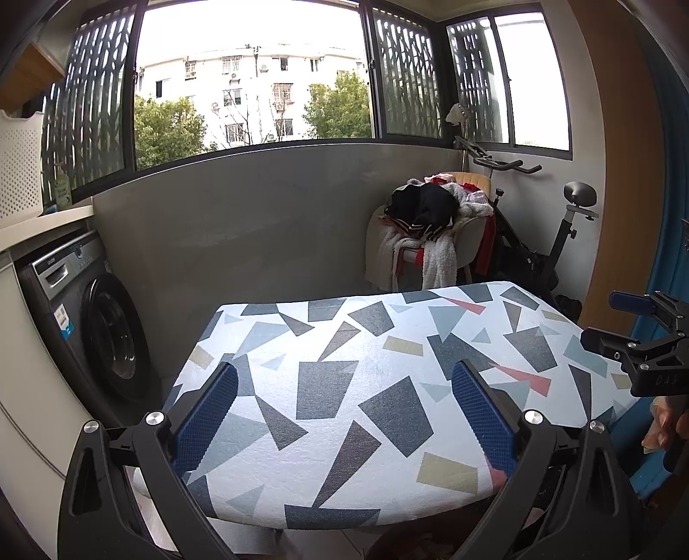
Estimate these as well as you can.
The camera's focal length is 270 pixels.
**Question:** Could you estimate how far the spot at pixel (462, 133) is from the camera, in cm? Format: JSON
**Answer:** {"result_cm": 169.0}

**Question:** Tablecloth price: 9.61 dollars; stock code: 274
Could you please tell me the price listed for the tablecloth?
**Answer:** 9.61 dollars

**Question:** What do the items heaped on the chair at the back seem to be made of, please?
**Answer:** They seem to be fabric.

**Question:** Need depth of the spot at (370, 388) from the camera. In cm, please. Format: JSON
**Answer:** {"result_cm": 44.0}

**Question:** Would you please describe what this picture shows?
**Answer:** A gripper's jaws reach towards a table with a geometric-patterned covering in a room with wide windows, a front-loading washing machine, an exercise bike and a chair piled with clothes.

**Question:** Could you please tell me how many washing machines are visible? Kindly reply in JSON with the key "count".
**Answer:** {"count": 1}

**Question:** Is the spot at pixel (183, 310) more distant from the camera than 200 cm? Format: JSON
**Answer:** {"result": false}

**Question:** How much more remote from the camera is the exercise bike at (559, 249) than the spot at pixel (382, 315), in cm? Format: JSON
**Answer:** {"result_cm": 41.3}

